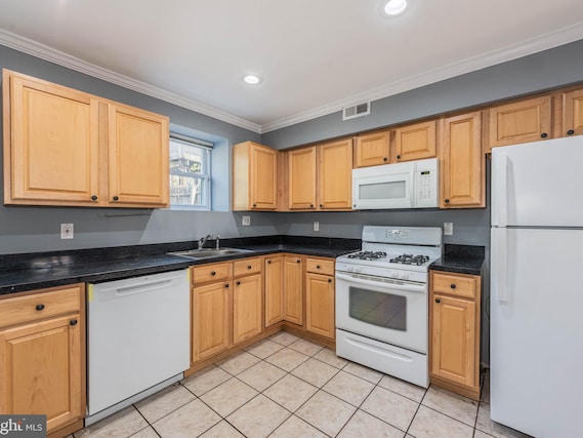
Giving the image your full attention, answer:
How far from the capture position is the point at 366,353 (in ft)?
7.58

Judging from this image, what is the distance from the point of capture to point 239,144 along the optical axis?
3323 millimetres

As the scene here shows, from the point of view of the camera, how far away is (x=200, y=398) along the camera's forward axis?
1991mm

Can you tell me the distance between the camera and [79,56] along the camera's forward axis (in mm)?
2091

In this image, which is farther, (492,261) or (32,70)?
(32,70)

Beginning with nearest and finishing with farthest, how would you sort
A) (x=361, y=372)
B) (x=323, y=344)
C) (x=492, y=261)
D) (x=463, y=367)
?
1. (x=492, y=261)
2. (x=463, y=367)
3. (x=361, y=372)
4. (x=323, y=344)

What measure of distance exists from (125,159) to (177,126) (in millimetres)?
846

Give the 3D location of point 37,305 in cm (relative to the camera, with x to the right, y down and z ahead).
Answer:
(-139, 47, 153)

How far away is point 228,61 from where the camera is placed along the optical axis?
214 cm

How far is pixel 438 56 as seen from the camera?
201 centimetres

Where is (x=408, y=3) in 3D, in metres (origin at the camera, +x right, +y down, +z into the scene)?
(0.67, -1.23, 1.51)

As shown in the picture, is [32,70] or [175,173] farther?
[175,173]

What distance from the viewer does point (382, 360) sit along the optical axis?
222cm

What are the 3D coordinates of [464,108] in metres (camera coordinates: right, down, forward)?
(1.41, -0.90, 2.11)

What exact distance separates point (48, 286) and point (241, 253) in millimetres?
1393

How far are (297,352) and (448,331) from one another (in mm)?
1389

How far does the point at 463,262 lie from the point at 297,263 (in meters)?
1.56

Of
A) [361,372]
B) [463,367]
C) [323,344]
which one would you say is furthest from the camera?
[323,344]

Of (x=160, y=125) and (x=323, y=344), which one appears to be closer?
(x=160, y=125)

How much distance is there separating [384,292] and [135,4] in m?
2.57

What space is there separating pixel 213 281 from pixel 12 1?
2154mm

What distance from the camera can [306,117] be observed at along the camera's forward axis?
10.4ft

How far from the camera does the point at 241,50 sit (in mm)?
2006
